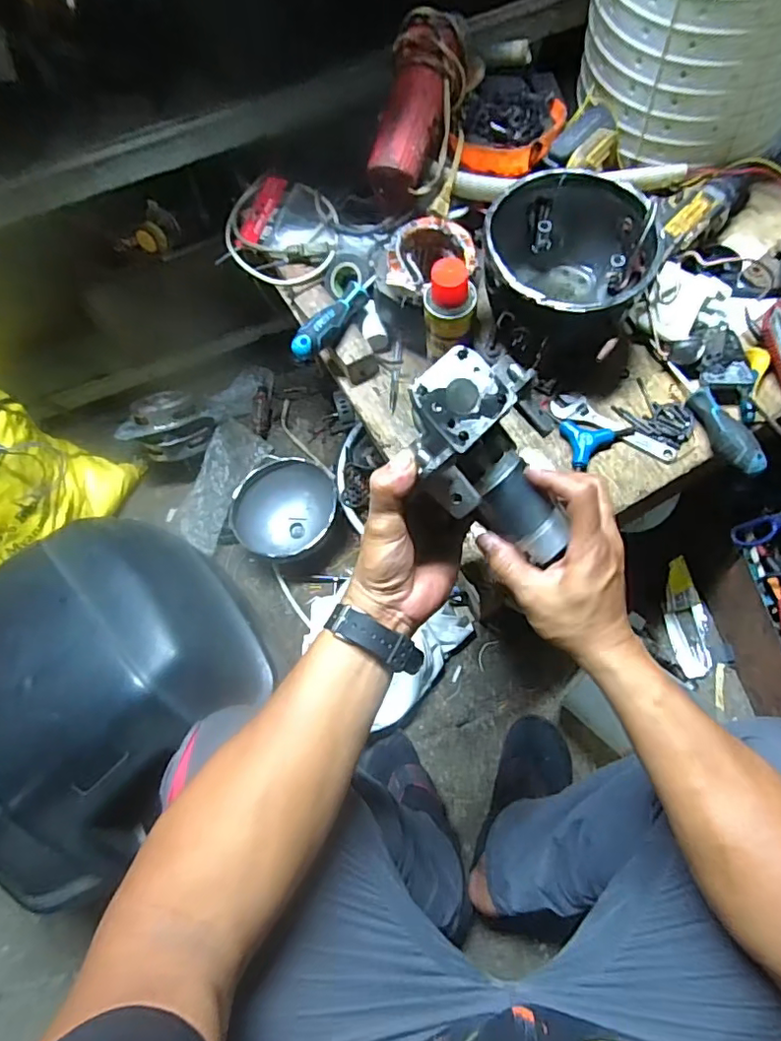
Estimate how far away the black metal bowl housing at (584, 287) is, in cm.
61.4
